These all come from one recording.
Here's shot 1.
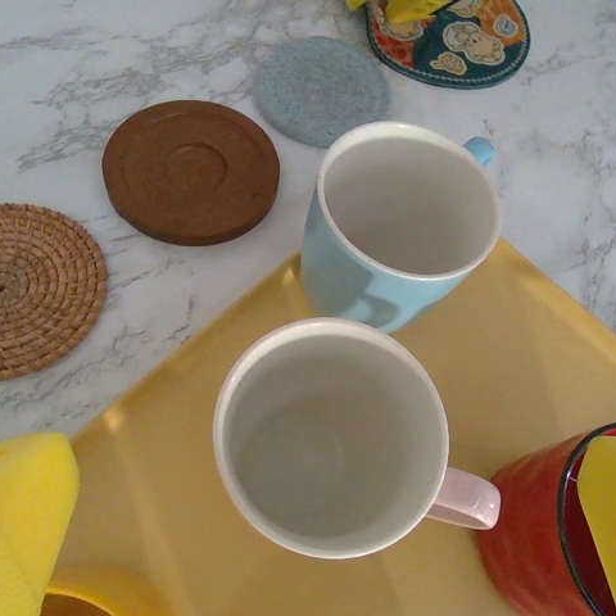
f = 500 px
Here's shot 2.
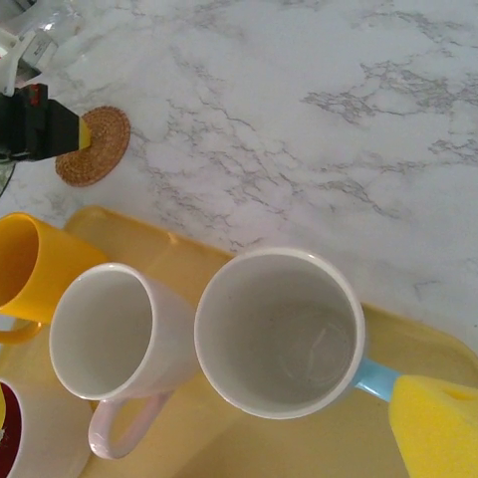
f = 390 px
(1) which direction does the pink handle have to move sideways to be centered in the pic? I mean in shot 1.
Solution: left
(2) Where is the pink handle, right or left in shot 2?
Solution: left
